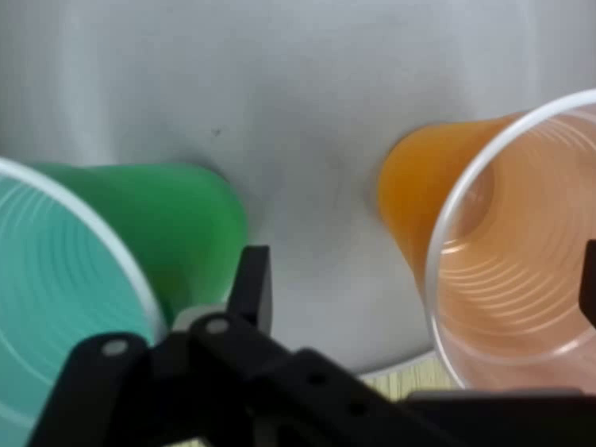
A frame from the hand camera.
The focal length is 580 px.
Prompt: distance from camera to the grey plate at pixel (304, 40)?
Response: 24.5 centimeters

Prompt: I need to know if the spot at pixel (548, 95) is closer than 40 centimeters to the camera. Return a boolean.
Response: True

Prompt: From this vantage point, how far off is the spot at pixel (355, 69)?
Response: 24.9 centimeters

Prompt: quick q: the spot at pixel (221, 107) under 10 centimeters from the cam? Return a boolean.
Response: False

Prompt: Estimate the camera's range to the spot at pixel (526, 99).
Response: 25.6 centimeters

Prompt: The spot at pixel (548, 95) to the grey plate at pixel (304, 40), how far?
Response: 11.2 centimeters

Prompt: what's the real distance the spot at pixel (526, 99) to the spot at pixel (221, 107)
Response: 13.5 centimeters

